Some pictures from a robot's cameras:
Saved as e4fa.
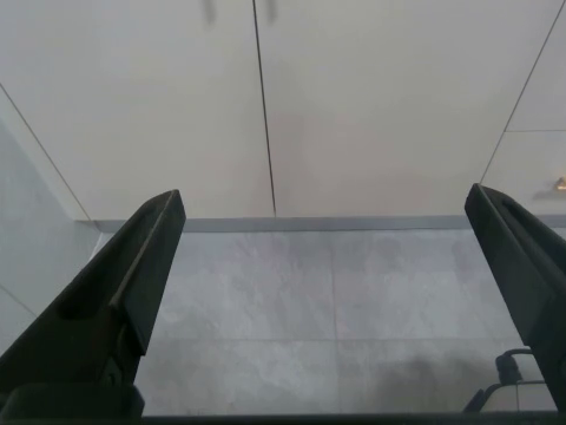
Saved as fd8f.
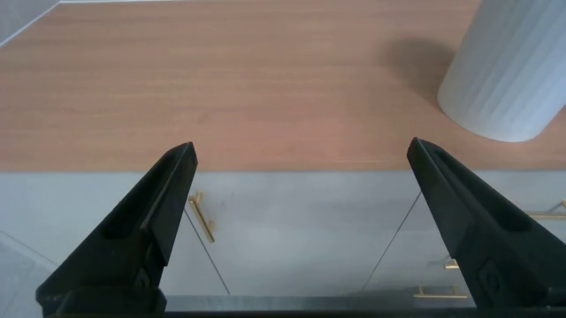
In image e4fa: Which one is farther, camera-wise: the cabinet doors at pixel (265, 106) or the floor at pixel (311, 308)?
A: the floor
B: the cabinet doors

A: the floor

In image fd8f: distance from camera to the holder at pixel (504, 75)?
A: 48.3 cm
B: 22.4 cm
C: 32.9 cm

C: 32.9 cm

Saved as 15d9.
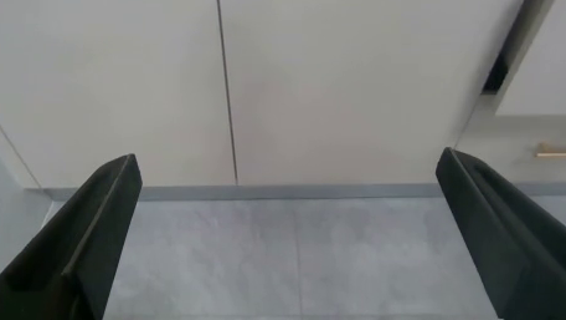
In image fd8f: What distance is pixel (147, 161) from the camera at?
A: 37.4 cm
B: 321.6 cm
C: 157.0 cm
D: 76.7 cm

A: 37.4 cm

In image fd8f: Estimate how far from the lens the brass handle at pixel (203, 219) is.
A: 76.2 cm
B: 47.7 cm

B: 47.7 cm

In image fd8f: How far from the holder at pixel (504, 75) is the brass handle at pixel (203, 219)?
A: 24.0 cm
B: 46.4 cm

B: 46.4 cm

